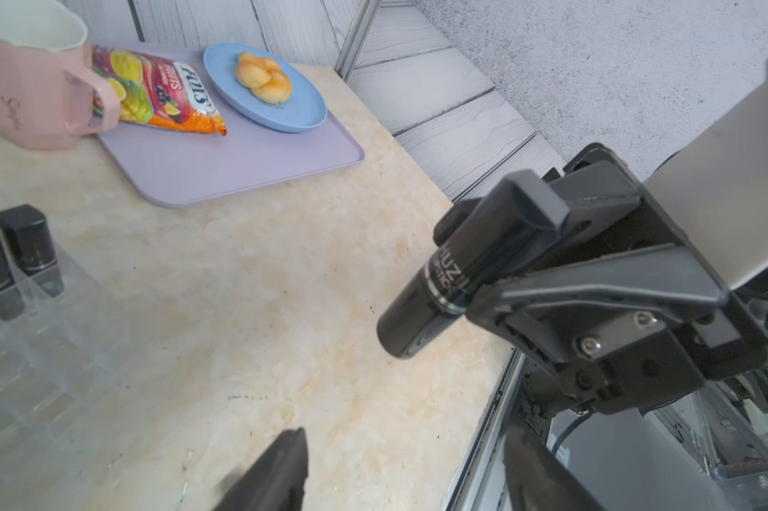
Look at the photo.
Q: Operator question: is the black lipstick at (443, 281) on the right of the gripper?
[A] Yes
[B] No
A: A
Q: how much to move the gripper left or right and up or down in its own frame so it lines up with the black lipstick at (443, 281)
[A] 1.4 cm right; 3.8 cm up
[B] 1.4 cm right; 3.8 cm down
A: A
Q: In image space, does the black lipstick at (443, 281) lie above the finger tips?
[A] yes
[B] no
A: A
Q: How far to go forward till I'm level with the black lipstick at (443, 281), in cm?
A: 2.1 cm.
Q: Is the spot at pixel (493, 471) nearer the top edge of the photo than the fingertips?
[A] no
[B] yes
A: A
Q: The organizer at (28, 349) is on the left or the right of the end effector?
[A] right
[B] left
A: B
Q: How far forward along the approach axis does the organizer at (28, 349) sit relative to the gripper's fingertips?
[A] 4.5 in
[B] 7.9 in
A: A
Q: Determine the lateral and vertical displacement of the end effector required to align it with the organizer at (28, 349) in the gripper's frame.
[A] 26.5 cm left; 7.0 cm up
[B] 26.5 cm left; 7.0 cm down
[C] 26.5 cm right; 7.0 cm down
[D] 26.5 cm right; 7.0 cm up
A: B
